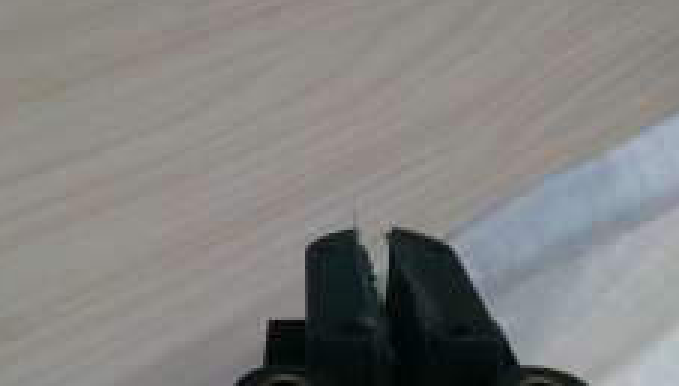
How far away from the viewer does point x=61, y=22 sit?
~25.5 cm
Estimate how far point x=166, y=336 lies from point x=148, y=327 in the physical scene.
~0.6 cm
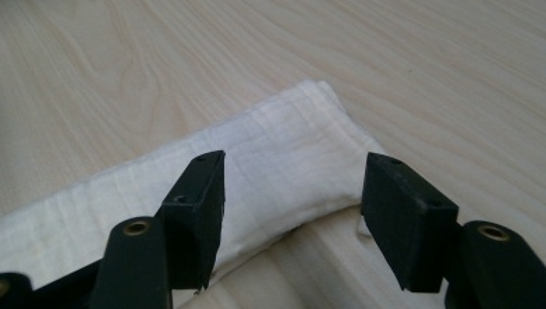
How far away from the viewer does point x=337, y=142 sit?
~16.7 cm
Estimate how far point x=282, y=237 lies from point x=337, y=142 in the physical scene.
~6.1 cm
